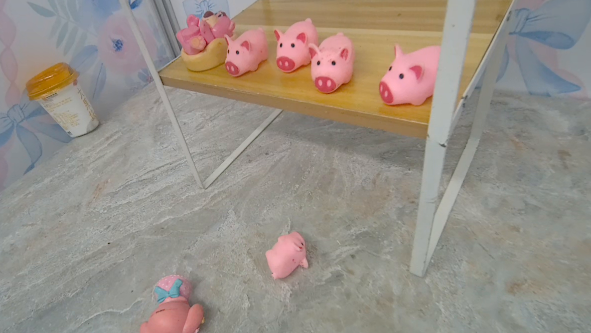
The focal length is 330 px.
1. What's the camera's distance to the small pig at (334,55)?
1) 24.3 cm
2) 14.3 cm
1
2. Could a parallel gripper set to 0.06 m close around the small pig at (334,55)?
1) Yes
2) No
1
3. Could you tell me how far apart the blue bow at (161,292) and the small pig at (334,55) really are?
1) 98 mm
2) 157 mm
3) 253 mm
3
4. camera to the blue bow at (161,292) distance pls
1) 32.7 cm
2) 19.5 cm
1
